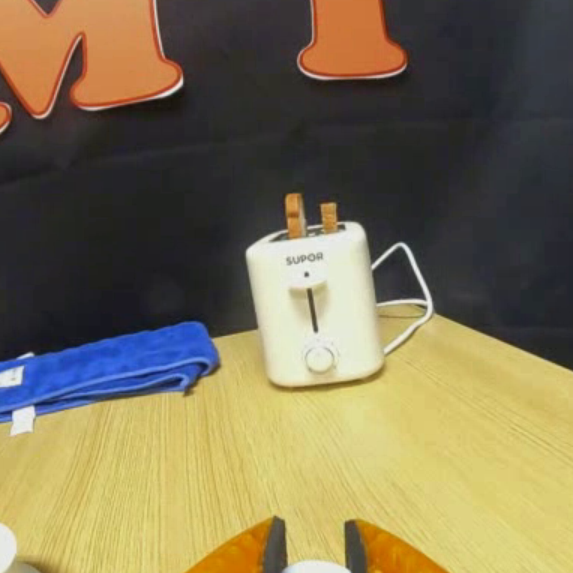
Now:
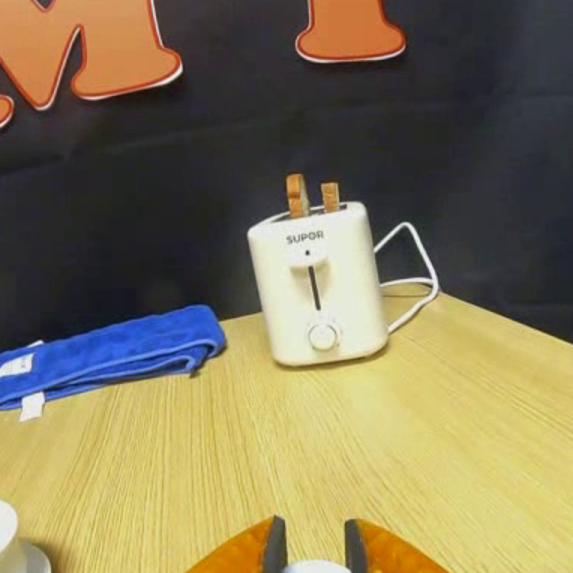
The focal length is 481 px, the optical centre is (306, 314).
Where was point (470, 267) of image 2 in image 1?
[464, 289]
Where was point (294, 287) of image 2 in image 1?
[292, 308]
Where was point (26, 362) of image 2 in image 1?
[16, 374]
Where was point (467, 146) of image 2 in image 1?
[464, 166]
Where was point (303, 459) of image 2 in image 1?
[301, 482]
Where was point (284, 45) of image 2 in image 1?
[286, 61]
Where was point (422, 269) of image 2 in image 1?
[416, 289]
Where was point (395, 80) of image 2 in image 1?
[395, 98]
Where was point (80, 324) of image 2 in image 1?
[72, 337]
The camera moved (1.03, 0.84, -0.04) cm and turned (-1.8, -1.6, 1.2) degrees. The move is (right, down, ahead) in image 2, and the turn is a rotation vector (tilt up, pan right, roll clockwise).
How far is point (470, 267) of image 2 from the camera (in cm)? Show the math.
In image 1: (464, 289)
Lens distortion: too large to triangulate
Estimated depth: about 77.2 cm
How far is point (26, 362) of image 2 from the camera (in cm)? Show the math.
In image 1: (16, 374)
Lens distortion: too large to triangulate
Estimated depth: about 64.4 cm
